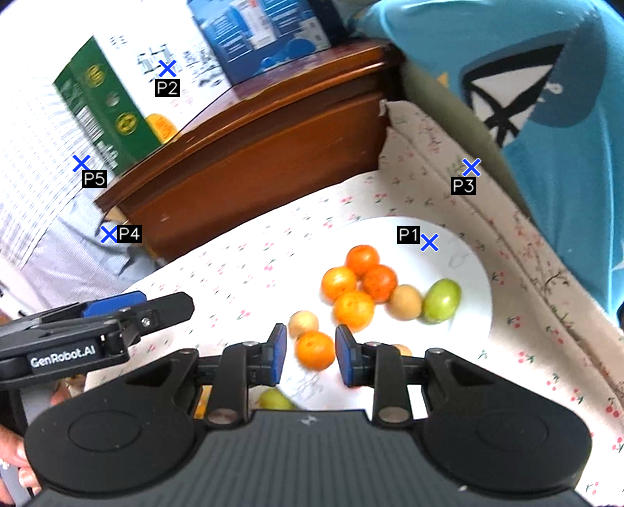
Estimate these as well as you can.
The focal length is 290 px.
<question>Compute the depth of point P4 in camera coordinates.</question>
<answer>22.3 in</answer>
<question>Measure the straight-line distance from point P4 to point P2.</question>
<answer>16.3 in</answer>
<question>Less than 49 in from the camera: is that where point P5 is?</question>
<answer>yep</answer>
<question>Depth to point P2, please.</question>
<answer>13.3 in</answer>
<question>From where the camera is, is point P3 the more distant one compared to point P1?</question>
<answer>nope</answer>
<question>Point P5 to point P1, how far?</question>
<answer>30.3 in</answer>
